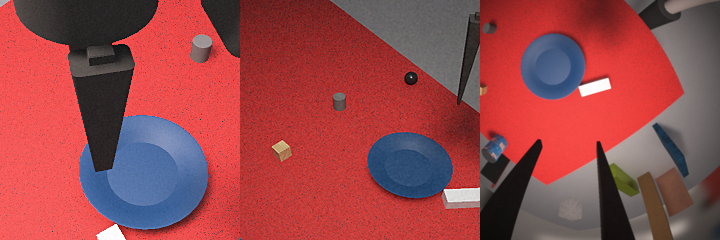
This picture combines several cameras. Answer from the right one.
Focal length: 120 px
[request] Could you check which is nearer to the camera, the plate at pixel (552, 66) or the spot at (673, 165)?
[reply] The plate at pixel (552, 66).
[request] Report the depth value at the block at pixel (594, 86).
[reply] 32.1 cm.
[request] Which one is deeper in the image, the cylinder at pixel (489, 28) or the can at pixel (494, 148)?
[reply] The can.
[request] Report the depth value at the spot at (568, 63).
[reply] 30.4 cm.
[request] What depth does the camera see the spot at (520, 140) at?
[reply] 41.2 cm.
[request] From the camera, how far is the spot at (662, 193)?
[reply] 177.5 cm.
